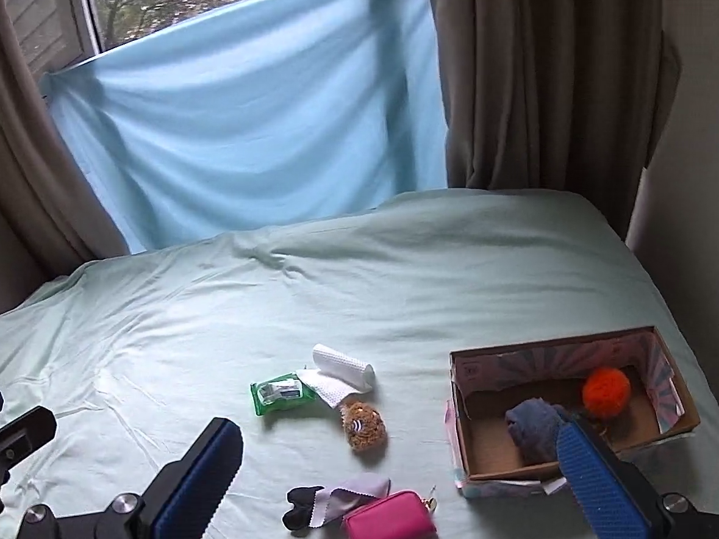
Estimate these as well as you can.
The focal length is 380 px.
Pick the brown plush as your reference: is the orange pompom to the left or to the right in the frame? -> Right.
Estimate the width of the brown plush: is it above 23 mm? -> Yep.
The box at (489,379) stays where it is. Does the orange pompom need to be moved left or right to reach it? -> Left.
